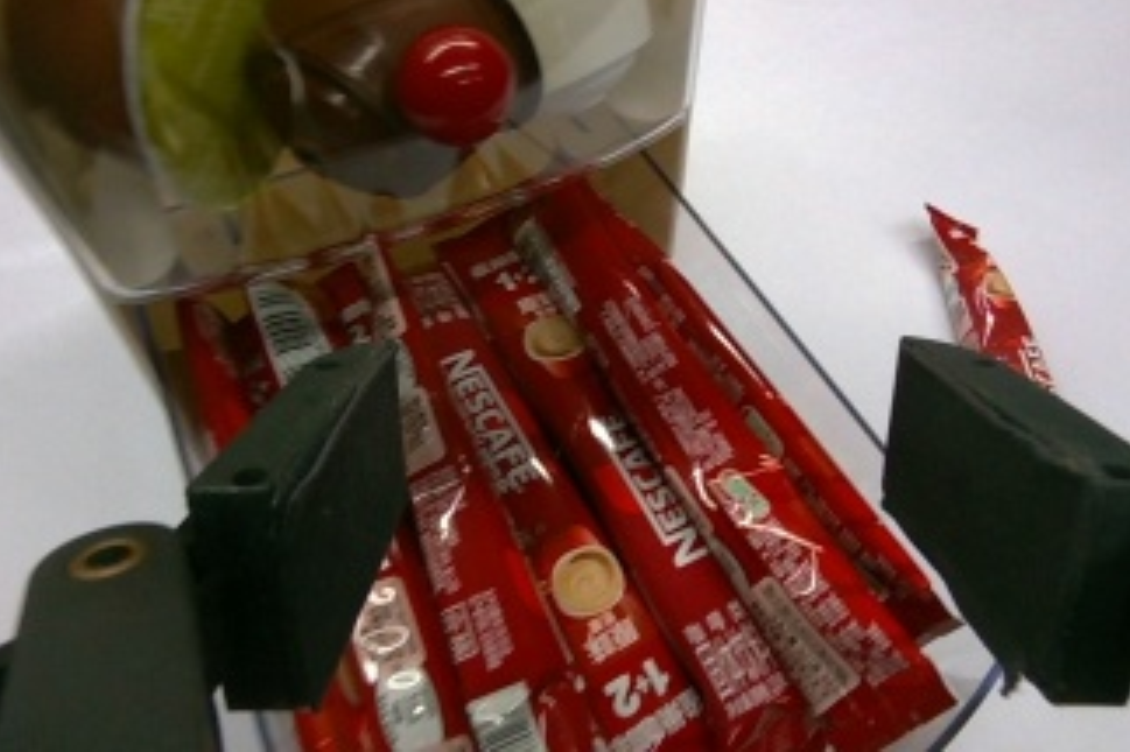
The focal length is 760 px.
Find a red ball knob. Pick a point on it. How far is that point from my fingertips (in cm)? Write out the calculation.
Where the fingertips would meet: at (652, 383), depth ≈ 11.4 cm
Red ball knob: at (456, 75), depth ≈ 10.8 cm
Ahead = object depth - fingertip depth = 10.8 - 11.4 = -0.6 cm
Right of the fingertips ≈ -2.8 cm
Down from the fingertips ≈ -4.4 cm
Distance = √(ahead² + right² + down²) = √((-0.6)² + (-2.8)² + (-4.4)²) = 5.2 cm
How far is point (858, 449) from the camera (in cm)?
23.2
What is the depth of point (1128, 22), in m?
0.430
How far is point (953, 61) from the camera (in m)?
0.397
